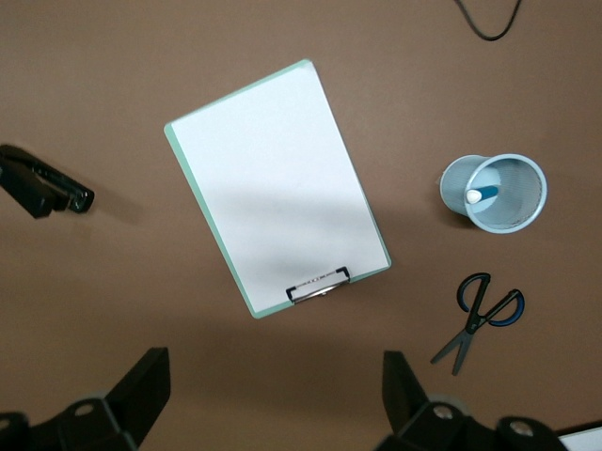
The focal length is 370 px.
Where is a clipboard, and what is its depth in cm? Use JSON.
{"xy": [276, 189], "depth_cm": 51.2}
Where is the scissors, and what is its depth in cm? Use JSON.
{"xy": [479, 318], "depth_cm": 52.7}
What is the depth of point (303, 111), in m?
0.49
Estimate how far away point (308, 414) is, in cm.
57.9
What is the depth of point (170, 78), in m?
0.49
